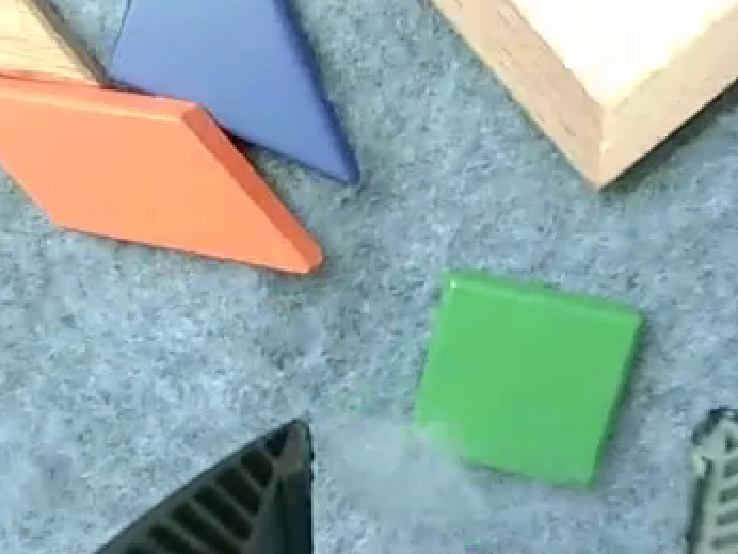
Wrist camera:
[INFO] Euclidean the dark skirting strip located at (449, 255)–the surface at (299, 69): not found
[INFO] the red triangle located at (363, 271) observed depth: red triangle not visible
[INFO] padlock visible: no
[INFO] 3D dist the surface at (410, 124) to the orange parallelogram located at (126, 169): 0.050 meters
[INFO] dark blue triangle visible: yes
